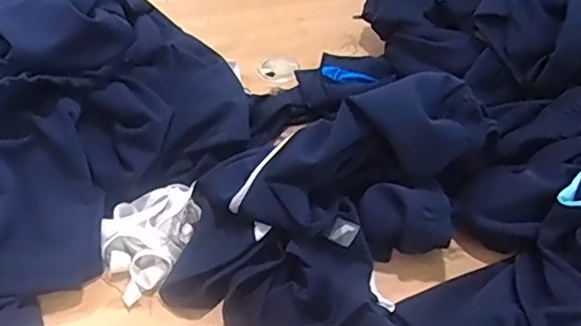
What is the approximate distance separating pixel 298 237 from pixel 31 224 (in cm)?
26.7

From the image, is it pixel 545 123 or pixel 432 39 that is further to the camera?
pixel 432 39

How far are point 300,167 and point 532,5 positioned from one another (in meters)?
0.33

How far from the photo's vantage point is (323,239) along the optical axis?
0.58 m

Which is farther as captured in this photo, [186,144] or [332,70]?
[332,70]

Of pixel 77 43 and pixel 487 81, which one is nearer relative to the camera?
pixel 77 43

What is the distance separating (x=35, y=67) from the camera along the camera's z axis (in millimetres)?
587

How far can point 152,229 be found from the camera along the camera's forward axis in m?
0.59

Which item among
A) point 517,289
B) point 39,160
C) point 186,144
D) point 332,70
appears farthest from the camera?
point 332,70

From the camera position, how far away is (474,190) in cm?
63.4

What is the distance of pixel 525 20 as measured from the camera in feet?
2.14

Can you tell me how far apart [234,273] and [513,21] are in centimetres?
41.5

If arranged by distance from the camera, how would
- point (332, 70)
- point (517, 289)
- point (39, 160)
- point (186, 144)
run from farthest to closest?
1. point (332, 70)
2. point (186, 144)
3. point (39, 160)
4. point (517, 289)

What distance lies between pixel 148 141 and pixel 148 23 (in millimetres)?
251

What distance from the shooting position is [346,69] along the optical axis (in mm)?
769

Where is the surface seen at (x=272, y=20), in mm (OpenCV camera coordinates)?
(-30, -232, 947)

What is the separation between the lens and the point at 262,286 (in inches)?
22.15

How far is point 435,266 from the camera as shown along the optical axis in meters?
0.60

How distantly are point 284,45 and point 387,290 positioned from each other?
1.488 feet

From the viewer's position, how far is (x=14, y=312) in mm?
549

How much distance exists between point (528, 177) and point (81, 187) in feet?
1.50

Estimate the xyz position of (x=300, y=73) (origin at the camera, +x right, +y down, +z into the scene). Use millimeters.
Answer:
(14, -123, 801)

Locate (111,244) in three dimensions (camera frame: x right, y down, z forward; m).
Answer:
(-0.185, 0.085, 0.602)
